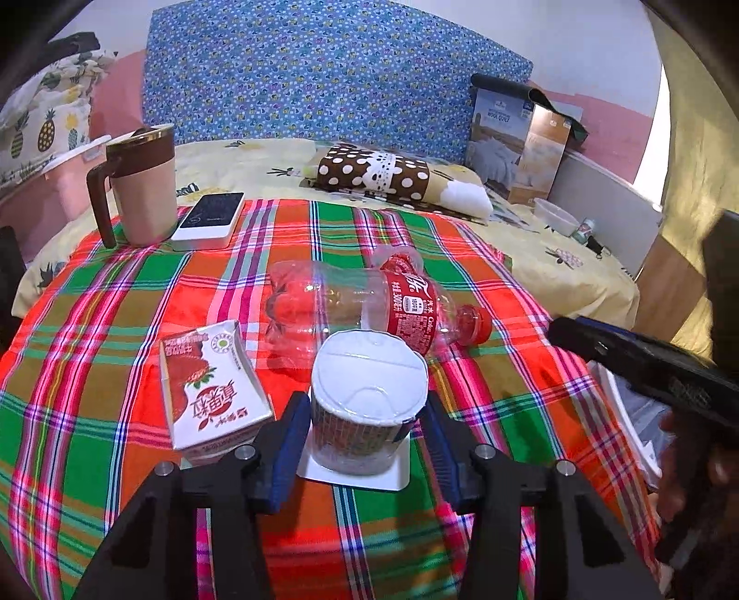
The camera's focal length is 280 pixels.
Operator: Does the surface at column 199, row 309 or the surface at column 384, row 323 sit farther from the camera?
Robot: The surface at column 199, row 309
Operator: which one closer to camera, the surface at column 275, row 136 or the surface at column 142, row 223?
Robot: The surface at column 142, row 223
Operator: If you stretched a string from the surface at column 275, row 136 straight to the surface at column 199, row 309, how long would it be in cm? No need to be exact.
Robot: 121 cm
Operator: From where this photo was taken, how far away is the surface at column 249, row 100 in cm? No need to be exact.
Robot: 87 cm
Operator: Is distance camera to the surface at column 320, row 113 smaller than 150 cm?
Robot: Yes
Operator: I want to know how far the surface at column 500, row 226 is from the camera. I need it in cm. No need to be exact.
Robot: 73 cm
